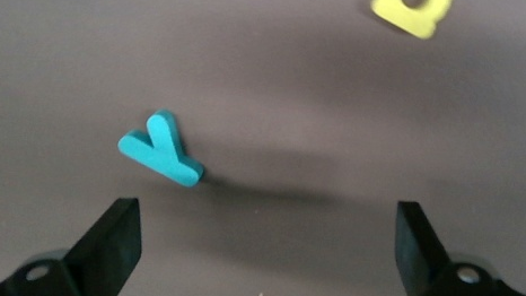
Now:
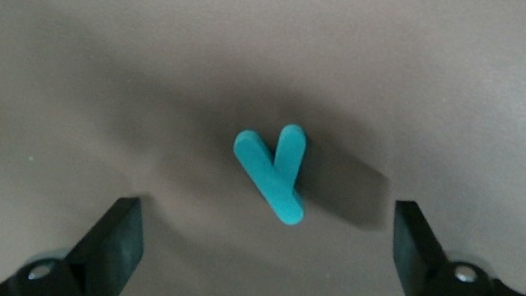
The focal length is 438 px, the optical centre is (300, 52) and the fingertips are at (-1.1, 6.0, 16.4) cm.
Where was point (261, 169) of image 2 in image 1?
[144, 153]
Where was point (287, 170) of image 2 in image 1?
[163, 144]
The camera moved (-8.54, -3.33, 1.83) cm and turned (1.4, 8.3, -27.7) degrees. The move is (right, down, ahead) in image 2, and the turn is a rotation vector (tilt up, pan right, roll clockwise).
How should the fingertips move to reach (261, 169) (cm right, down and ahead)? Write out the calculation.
In image 1: (144, 153)
Lens distortion: small
With the camera's turn undone = (144, 153) rotated by (-1.4, -8.3, 27.7) degrees = (35, 65)
Disparity in x = 35 - 261 = -226 px
Pixels from centre = 35 - 300 = -265 px
Depth = (focal length * move right - pixels from centre * move ahead) / disparity = (438 * (-8.54) - (-265) * 1.83) / (-226) = (-3740.52 - (-484.95)) / (-226) = -3255.57 / (-226) = 14.4 cm
Right of the camera = (x - centre x) * depth / focal length = (261 - 300) * 14.4 / 438 = -1.3 cm
Down from the camera = (y - centre y) * depth / focal length = (169 - 52) * 14.4 / 438 = 3.8 cm
Offset = (right, down, depth) - fingertips = (-1.3, 3.8, 14.4) - (-1.1, 6.0, 16.4) = (-0.2, -2.2, -2.0) cm
If I closed now, would that point be between the fingertips? no
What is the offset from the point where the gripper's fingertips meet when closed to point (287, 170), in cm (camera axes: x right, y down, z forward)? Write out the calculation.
In image 1: (163, 144)
Lens distortion: small
With the camera's turn undone = (163, 144) rotated by (-1.4, -8.3, 27.7) degrees = (59, 66)
Disparity in x = 59 - 287 = -228 px
Pixels from centre = 59 - 300 = -241 px
Depth = (focal length * move right - pixels from centre * move ahead) / disparity = (438 * (-8.54) - (-241) * 1.83) / (-228) = (-3740.52 - (-441.03)) / (-228) = -3299.49 / (-228) = 14.5 cm
Right of the camera = (x - centre x) * depth / focal length = (287 - 300) * 14.5 / 438 = -0.4 cm
Down from the camera = (y - centre y) * depth / focal length = (170 - 52) * 14.5 / 438 = 3.9 cm
Offset = (right, down, depth) - fingertips = (-0.4, 3.9, 14.5) - (-1.1, 6.0, 16.4) = (0.7, -2.1, -1.9) cm
If I closed now, would that point be between the fingertips? no
